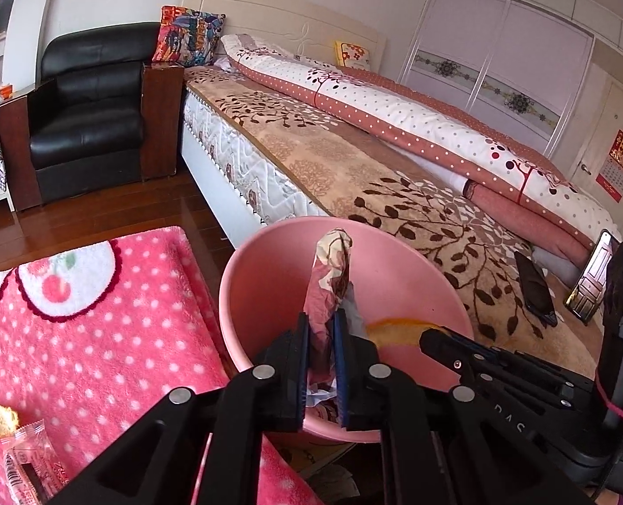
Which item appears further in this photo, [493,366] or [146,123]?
[146,123]

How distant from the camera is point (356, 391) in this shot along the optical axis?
0.068 meters

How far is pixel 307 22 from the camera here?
56.40 inches

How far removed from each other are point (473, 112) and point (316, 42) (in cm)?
155.2

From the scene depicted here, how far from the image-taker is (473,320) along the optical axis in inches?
10.95

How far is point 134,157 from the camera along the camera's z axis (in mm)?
972

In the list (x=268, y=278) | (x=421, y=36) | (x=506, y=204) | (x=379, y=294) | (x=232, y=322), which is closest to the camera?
(x=232, y=322)

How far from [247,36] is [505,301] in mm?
1617

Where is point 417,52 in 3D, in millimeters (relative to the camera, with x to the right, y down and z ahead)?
(1113, -2136, 2170)

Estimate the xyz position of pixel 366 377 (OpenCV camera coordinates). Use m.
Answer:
(0.015, 0.036, 0.071)

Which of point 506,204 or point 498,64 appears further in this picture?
point 498,64

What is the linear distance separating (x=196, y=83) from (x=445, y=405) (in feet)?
4.018

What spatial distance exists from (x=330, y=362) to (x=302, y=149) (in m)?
0.463

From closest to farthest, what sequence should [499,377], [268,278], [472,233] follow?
[499,377] < [268,278] < [472,233]

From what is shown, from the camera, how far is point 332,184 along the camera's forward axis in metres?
0.430

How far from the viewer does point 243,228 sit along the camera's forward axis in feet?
2.374

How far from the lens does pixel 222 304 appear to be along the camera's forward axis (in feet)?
0.569

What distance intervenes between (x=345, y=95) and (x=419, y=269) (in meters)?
0.570

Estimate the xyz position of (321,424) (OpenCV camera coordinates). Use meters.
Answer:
(0.005, 0.095, 0.130)

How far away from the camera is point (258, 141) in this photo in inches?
21.50

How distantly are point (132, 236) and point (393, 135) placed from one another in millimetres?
561

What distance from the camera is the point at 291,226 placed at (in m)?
0.264

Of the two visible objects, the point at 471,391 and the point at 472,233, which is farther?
the point at 472,233
